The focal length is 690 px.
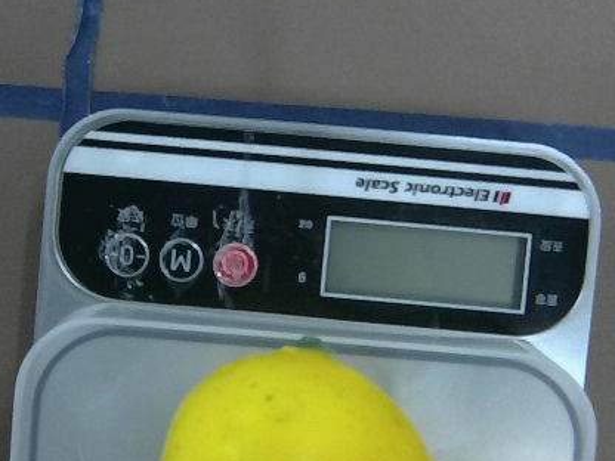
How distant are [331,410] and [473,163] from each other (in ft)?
0.266

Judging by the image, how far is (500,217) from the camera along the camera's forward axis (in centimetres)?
18.4

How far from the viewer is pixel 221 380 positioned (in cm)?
14.9

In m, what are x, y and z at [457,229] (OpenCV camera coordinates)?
(0.039, 0.000, 0.184)

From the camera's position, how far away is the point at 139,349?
169mm

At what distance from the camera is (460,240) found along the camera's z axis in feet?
0.602

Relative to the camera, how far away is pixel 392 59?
0.204 m

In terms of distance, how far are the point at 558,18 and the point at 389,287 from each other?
0.095 metres

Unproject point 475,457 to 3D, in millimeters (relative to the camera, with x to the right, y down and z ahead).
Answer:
(42, 56, 172)

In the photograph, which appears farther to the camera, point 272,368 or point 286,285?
point 286,285

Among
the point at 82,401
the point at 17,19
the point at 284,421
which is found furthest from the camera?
the point at 17,19

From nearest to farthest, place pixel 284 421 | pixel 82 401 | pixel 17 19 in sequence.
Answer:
pixel 284 421 → pixel 82 401 → pixel 17 19

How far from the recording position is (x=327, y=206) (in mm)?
181

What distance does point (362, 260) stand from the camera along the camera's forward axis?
18.2 cm

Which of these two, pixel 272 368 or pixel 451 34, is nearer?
pixel 272 368

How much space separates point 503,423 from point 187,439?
0.080 m

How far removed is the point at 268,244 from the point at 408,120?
5.9 centimetres

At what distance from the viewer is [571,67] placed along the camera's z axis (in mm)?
206

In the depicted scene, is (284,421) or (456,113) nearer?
(284,421)

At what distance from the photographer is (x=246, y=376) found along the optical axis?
14.6 centimetres

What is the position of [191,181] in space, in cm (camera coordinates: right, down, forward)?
(-3.1, -1.3, 18.0)

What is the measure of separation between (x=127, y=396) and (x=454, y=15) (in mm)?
141

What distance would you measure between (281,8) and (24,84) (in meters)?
0.079
